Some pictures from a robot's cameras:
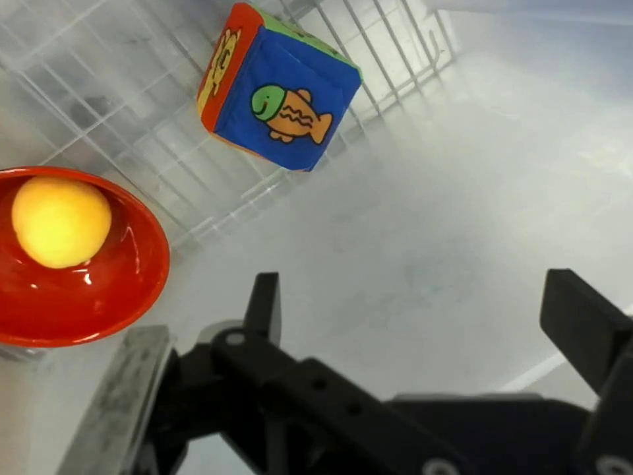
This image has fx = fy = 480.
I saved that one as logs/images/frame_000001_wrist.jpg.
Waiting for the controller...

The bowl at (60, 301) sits 39 centimeters from the camera.
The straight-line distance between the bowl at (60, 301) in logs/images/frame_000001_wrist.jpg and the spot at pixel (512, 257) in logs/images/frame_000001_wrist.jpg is 45 centimeters.
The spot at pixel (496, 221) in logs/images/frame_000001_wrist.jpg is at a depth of 50 centimeters.
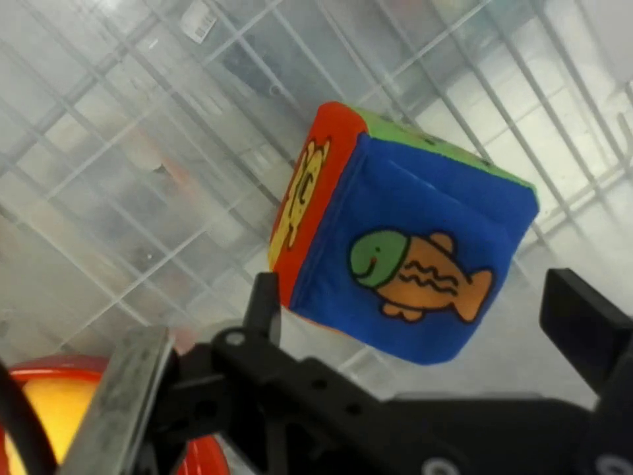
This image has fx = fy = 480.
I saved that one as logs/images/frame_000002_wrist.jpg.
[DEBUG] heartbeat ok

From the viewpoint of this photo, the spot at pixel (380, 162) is 16 centimeters away.
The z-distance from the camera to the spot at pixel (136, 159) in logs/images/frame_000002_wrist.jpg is 24 centimeters.
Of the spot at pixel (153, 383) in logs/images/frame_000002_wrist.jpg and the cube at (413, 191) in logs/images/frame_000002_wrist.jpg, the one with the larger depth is the cube at (413, 191) in logs/images/frame_000002_wrist.jpg.
